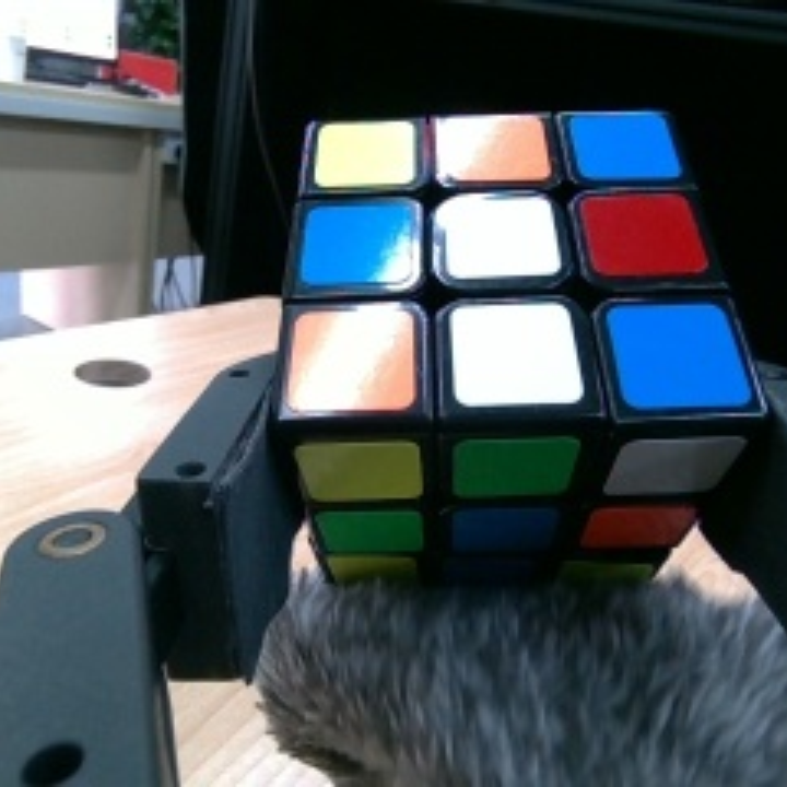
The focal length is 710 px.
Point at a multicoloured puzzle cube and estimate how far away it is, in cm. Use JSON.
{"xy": [519, 408], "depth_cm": 8.3}
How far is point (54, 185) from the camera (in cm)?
164.5
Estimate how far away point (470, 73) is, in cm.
134.9
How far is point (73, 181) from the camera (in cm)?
168.1
